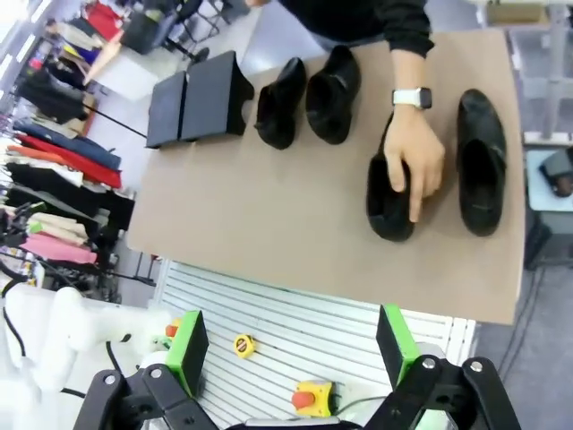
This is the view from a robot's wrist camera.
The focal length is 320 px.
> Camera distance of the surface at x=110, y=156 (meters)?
Its depth is about 1.836 m.
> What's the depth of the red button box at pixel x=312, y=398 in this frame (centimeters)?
Somewhere near 61.6 cm.
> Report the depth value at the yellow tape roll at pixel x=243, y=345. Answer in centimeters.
Somewhere near 83.2 cm.
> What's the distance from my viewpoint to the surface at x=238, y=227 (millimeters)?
792 mm or so.
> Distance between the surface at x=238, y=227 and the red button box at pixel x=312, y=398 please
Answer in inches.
My estimate is 17.0 in.
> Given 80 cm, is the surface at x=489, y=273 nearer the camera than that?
yes
